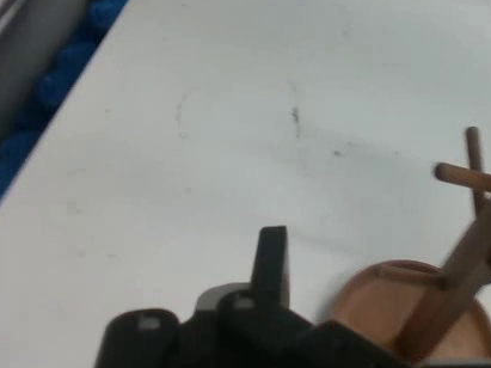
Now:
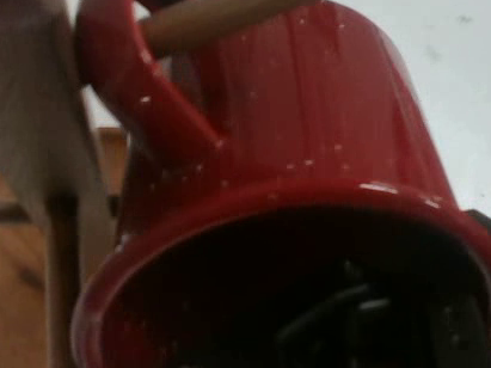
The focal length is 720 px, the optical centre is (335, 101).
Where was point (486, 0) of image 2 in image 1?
out of view
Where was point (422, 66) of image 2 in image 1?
out of view
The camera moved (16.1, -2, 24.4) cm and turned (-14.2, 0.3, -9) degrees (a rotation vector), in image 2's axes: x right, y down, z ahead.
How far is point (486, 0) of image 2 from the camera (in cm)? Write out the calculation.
In image 1: out of view, so can't triangulate
Estimated depth ≈ 53.3 cm
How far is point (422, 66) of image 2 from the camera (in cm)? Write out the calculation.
In image 1: out of view, so can't triangulate
Estimated depth ≈ 49.8 cm
